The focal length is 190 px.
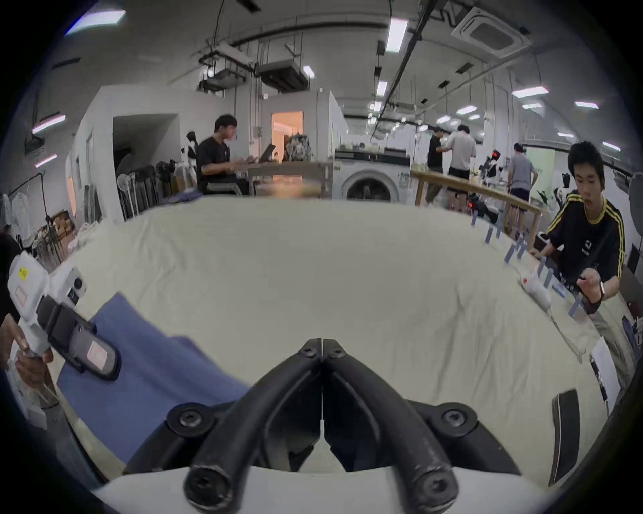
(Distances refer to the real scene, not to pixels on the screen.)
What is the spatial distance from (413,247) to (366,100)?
7.977 meters

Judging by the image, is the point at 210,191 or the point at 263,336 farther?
the point at 210,191

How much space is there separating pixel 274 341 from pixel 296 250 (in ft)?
0.821

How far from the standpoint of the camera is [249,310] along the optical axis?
284 millimetres

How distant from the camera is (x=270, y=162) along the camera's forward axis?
156.9cm

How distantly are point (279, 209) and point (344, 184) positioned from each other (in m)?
0.814

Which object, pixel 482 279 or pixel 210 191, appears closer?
pixel 482 279

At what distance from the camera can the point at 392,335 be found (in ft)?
0.805

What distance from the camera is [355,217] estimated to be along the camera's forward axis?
2.254 ft

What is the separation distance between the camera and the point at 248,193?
65.38 inches

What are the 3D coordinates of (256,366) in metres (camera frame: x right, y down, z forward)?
(-0.081, 0.137, 0.203)

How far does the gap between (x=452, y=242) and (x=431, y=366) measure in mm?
470

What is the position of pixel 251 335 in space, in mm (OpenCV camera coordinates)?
(-99, 111, 244)

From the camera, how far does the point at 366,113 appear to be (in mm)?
5862

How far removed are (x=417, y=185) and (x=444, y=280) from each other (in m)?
1.283

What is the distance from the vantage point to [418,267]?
0.396m

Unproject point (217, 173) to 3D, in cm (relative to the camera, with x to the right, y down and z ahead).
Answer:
(-98.6, -79.5, 152.5)

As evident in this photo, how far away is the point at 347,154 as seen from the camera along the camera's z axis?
127.7cm

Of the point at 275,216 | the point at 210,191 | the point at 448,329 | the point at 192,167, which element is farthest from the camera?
the point at 192,167

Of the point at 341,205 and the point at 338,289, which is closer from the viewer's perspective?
the point at 338,289

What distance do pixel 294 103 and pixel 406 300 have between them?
22.846 ft

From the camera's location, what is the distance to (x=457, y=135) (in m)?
2.234

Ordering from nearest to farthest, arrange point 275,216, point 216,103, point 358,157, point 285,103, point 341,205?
point 275,216 < point 341,205 < point 358,157 < point 216,103 < point 285,103
